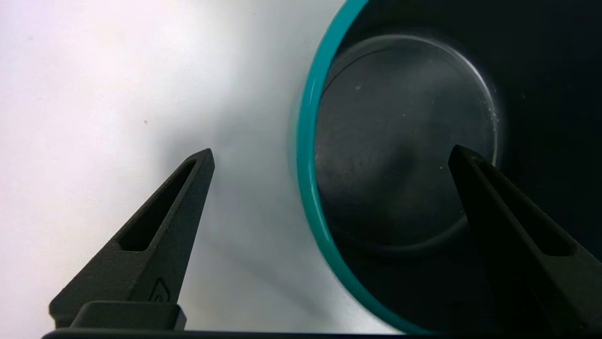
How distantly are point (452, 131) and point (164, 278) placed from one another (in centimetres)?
14.1

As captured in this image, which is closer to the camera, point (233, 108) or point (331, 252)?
point (331, 252)

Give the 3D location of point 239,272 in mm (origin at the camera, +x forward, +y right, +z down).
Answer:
(140, -29, 46)

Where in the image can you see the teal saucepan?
(308, 141)

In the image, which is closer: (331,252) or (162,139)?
(331,252)

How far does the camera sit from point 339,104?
0.470 ft

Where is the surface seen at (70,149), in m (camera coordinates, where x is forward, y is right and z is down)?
(0.129, -0.100, -0.010)

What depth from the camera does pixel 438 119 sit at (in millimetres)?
150

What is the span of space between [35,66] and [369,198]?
15.6 centimetres

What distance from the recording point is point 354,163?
0.478ft

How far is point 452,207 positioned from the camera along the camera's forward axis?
0.504 feet

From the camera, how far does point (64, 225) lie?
0.129 m

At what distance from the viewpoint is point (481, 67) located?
146 millimetres

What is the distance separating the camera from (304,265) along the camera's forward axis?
0.476 feet

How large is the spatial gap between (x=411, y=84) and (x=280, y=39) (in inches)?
2.61

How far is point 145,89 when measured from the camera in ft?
0.435

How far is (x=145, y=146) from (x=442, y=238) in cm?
14.8
